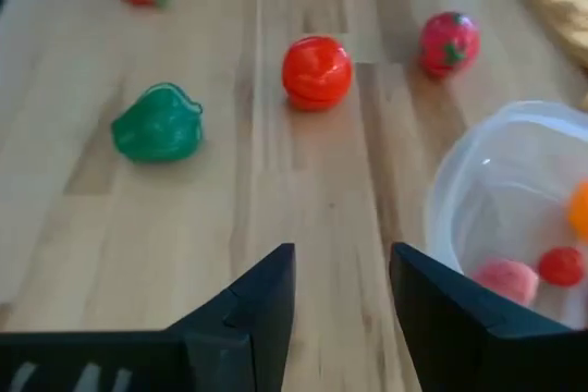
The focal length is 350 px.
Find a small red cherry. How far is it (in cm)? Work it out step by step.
Position in the image: (562, 266)
Opposite edges: (561, 247), (561, 285)
Size in pixels = 285 - 247 = 38 px
Real size ~ 2.3 cm
Distance from the camera = focal length * real size / size in pixels = 350 * 2.3 / 38 = 21.2 cm
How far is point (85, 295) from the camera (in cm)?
20.8
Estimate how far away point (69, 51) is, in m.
0.305
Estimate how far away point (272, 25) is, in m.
0.340
